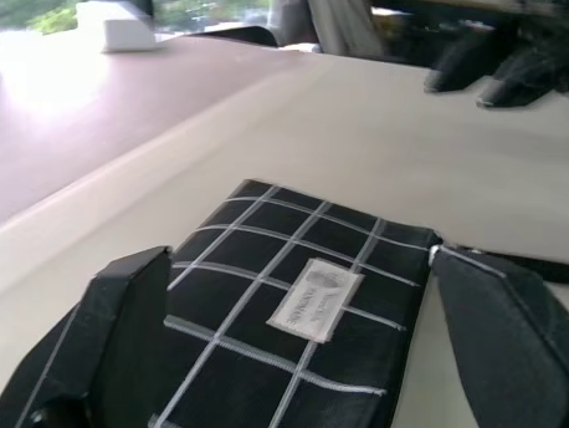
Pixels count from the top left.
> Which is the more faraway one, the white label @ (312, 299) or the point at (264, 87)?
The point at (264, 87).
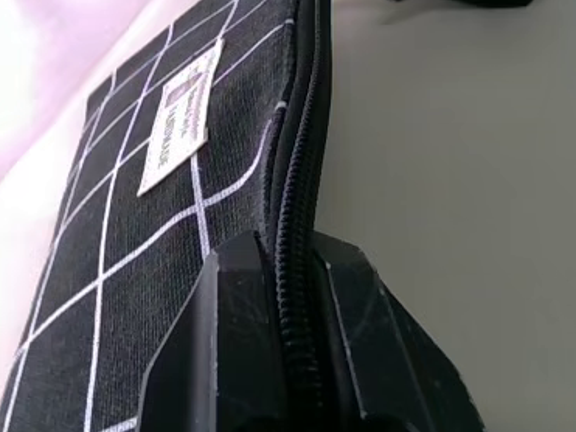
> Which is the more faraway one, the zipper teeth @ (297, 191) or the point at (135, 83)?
The point at (135, 83).
